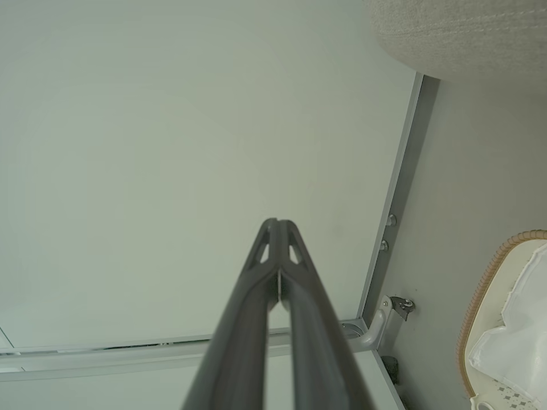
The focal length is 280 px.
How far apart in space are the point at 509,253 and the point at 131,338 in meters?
0.97

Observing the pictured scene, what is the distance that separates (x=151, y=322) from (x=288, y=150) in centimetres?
65.7

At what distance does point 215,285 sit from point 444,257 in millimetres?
602

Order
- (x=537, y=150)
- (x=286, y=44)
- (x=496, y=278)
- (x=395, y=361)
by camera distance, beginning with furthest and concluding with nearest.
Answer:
(x=395, y=361) > (x=286, y=44) > (x=537, y=150) > (x=496, y=278)

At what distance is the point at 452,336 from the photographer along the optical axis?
0.64 m

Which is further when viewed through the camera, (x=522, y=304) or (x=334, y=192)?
(x=334, y=192)

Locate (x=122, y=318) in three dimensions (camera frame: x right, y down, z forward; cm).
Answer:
(-44.6, 33.7, 81.5)

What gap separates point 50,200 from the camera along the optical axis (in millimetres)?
617

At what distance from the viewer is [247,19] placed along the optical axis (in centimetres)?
53.0

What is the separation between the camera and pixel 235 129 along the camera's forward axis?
0.62 meters

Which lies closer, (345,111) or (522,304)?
(522,304)

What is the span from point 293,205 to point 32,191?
60.4 cm

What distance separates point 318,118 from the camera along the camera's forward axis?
636 mm

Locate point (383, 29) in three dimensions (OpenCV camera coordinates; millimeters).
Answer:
(120, -192, 302)

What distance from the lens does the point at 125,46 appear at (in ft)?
1.67

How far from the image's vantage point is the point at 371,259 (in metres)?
0.87

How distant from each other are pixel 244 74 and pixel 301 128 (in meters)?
0.17

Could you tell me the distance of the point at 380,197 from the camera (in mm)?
761

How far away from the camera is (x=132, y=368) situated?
0.76 m

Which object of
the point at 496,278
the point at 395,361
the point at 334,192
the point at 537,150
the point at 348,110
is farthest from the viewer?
the point at 395,361

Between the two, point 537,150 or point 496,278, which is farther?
point 537,150

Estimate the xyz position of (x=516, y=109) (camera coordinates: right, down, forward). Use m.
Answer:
(0.420, -0.165, 0.475)

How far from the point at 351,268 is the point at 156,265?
571mm
